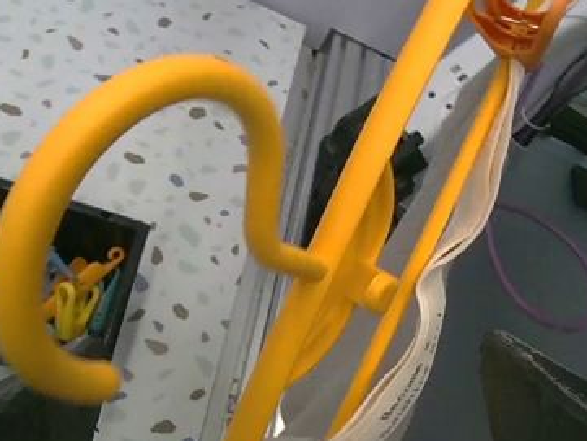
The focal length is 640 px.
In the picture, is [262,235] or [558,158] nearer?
[262,235]

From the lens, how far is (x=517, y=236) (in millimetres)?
776

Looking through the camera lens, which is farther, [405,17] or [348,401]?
[405,17]

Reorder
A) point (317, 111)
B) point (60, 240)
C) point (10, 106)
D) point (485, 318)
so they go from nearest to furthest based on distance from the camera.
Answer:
point (60, 240) → point (10, 106) → point (485, 318) → point (317, 111)

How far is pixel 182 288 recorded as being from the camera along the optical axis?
57.2 cm

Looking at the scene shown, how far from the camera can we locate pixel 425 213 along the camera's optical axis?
0.242 meters

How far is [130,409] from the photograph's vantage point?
49.8 centimetres

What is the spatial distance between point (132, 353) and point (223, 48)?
1.314 ft

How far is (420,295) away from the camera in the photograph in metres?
0.223

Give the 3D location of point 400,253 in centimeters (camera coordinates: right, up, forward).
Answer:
(4.1, -1.2, 24.0)

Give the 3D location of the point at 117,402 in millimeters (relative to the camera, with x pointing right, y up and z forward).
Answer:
(-136, -142, 496)

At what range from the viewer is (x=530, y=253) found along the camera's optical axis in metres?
0.770

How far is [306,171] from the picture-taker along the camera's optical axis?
710 mm

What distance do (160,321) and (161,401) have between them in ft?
0.228

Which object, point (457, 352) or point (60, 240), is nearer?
point (60, 240)

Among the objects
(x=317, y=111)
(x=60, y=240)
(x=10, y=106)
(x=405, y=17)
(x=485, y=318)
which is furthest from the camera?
(x=405, y=17)

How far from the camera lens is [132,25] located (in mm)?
729

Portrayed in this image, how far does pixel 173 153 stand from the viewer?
65.1 cm

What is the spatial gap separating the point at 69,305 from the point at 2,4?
0.370 metres

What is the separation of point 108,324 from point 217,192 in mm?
227

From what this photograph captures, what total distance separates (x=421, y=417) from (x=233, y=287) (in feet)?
0.706

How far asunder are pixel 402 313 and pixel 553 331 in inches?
22.10

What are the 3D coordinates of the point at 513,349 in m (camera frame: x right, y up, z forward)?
(0.044, -0.026, 0.124)
